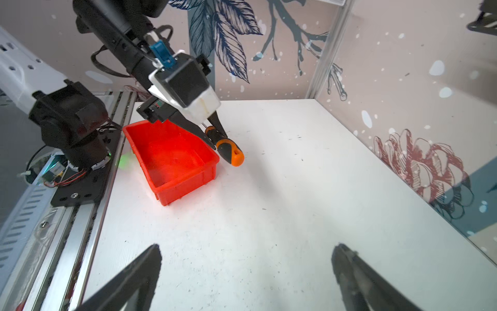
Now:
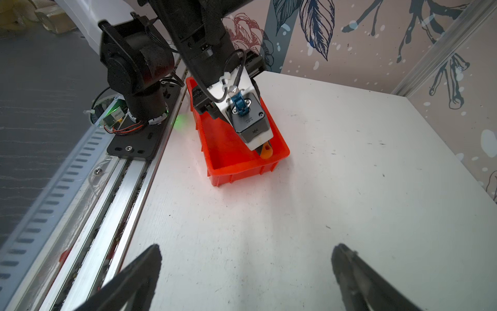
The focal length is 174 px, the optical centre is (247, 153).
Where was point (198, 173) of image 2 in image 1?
[149, 199]
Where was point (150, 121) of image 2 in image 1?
[93, 167]
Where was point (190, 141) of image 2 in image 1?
[138, 174]
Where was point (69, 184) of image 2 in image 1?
[12, 245]
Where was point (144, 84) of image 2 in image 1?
[80, 136]
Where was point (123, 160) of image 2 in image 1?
[70, 208]
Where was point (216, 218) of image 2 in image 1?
[169, 230]
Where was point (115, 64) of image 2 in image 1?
[48, 124]
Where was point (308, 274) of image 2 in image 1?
[252, 247]
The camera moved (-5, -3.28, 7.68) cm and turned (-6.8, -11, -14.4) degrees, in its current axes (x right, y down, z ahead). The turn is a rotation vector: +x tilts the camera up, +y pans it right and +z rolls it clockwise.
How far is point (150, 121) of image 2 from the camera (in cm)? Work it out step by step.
In image 1: (93, 167)
Lens distortion: small
With the camera's turn undone = (93, 167) rotated by (6.8, 11, 14.4) degrees = (147, 116)
Shift in y = 116 - 121 = -5 px, too small to triangulate
Depth ≈ 31.9 cm
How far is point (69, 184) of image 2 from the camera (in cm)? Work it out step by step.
In image 1: (12, 245)
Lens distortion: small, but non-square pixels can throw off triangulation
Depth ≈ 25.0 cm
